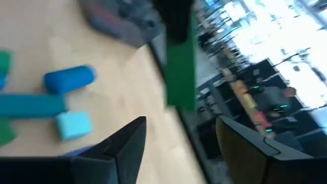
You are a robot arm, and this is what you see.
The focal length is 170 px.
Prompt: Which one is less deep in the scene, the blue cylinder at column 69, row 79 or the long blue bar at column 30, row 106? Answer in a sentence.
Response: Checking the blue cylinder at column 69, row 79 against the long blue bar at column 30, row 106, the one with less depth is the long blue bar.

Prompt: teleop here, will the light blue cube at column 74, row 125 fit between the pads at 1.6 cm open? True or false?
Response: false

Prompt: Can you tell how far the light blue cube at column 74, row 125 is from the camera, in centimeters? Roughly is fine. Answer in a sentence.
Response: The z-distance from the camera to the light blue cube at column 74, row 125 is 20 cm.

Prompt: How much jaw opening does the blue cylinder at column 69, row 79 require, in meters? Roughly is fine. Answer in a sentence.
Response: Measured across, the blue cylinder at column 69, row 79 comes to 0.03 m.

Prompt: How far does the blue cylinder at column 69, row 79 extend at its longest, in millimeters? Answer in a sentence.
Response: Physically, the blue cylinder at column 69, row 79 is about 70 mm in length.

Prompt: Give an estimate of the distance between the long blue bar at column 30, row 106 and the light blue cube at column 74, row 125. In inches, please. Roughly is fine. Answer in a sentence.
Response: The distance of the long blue bar at column 30, row 106 from the light blue cube at column 74, row 125 is about 2 in.

